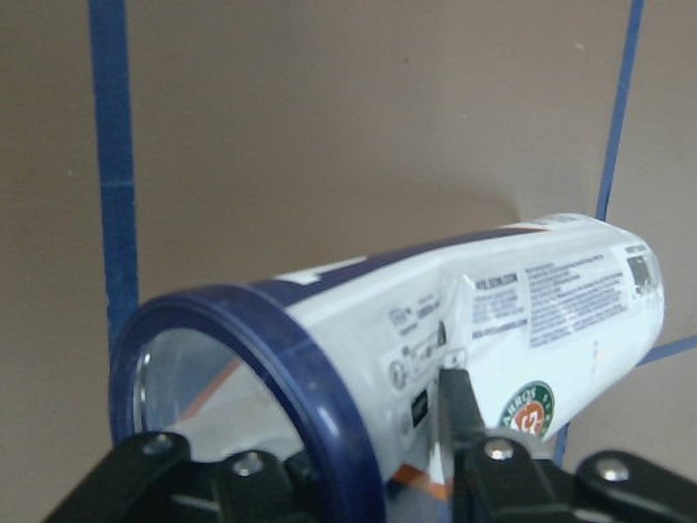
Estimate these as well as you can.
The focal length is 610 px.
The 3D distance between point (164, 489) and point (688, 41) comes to 0.34 m.
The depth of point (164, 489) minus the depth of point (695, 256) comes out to -0.28 m.
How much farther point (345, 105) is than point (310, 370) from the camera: 0.11 m.
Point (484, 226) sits 0.28 m from the camera.
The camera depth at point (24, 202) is 0.18 m.
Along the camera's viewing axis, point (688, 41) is 0.32 m out.
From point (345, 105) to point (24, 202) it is 0.11 m.
